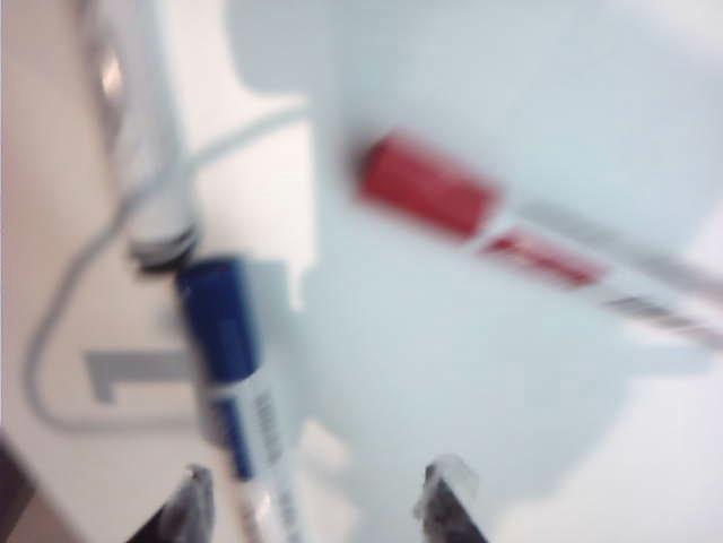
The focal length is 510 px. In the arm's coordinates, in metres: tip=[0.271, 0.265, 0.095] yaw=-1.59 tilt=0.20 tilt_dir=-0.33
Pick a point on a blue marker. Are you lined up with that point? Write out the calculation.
Blue marker: at (233, 375)
Where the gripper would land: (329, 324)
Offset right in the picture ~ -0.027 m
Offset up in the picture ~ -0.011 m
Picture right, in the arm's axes = (cos(yaw), sin(yaw)) = (cos(-1.59), sin(-1.59)) = (-0.019, -1.000)
Picture up, in the arm's axes = (-sin(yaw), cos(yaw)) = (1.000, -0.019)
Move = offset right * picture right + offset up * picture up = -0.027 * (-0.019, -1.000) + (-0.011) * (1.000, -0.019) = (-0.010, 0.027) m
Goal = tip + move = (0.271, 0.265) + (-0.010, 0.027) = (0.261, 0.292) m
Distance to move = sqrt((-0.010)**2 + 0.027**2) = 0.029 m
Lined up (within 0.02 m)? 0.029 >= 0.02, so no
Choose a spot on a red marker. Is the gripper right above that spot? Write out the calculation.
Red marker: at (453, 203)
Where the gripper would land: (329, 324)
Offset right in the picture ~ 0.030 m
Offset up in the picture ~ 0.041 m
Picture right, in the arm's axes = (cos(yaw), sin(yaw)) = (cos(-1.59), sin(-1.59)) = (-0.019, -1.000)
Picture up, in the arm's axes = (-sin(yaw), cos(yaw)) = (1.000, -0.019)
Move = offset right * picture right + offset up * picture up = 0.030 * (-0.019, -1.000) + 0.041 * (1.000, -0.019) = (0.040, -0.031) m
Goal = tip + move = (0.271, 0.265) + (0.040, -0.031) = (0.311, 0.234) m
Distance to move = sqrt(0.040**2 + (-0.031)**2) = 0.051 m
Lined up (within 0.02 m)? 0.051 >= 0.02, so no
